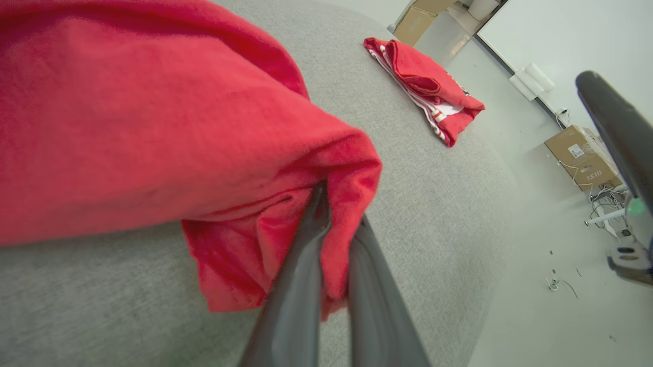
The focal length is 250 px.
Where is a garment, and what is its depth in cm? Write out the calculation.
Location: (452, 108)
Edge pixels: (368, 38), (466, 126)
Span in the image = √((466 - 368)² + (126 - 38)²) = 132 px
Real span ≈ 19.2 cm
Depth = focal length · real span / span in the image = 250 · 19.2 / 132 = 36.4 cm
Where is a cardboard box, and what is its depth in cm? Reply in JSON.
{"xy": [577, 147], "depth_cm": 228.8}
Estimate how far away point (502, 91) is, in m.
2.515
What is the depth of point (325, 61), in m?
0.274
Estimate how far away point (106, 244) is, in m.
0.101
